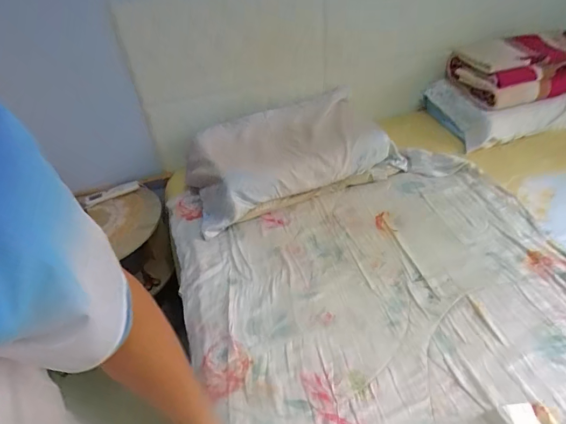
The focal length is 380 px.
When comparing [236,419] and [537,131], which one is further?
[537,131]

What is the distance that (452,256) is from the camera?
3.305ft

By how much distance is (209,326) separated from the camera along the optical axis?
0.904 meters

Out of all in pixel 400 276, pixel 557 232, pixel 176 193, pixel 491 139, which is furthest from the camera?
pixel 491 139

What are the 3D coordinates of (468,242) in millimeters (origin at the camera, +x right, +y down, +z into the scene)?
(503, 84, 1039)

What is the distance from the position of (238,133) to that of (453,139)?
32.60 inches

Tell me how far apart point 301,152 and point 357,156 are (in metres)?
0.181

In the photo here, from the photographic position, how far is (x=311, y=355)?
81.4cm

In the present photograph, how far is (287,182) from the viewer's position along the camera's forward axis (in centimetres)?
119.4

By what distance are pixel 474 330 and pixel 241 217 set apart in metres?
0.674

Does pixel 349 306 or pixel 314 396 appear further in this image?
pixel 349 306

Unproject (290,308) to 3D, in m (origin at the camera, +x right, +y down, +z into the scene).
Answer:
(0.018, 0.230, 0.916)

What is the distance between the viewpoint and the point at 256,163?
1.254m

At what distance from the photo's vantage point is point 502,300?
88.7cm

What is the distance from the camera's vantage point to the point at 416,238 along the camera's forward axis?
41.95 inches

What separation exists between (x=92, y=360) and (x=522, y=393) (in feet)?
2.458

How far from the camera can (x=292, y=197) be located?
120.4 cm

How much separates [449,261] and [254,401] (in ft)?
1.974

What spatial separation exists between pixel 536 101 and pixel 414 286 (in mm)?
1079

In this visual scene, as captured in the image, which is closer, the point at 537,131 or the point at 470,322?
the point at 470,322

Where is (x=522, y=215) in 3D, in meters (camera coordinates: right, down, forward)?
(0.685, 0.010, 1.097)

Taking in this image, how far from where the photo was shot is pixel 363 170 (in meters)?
1.258

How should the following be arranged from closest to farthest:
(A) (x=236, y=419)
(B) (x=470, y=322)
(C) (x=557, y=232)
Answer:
1. (A) (x=236, y=419)
2. (B) (x=470, y=322)
3. (C) (x=557, y=232)
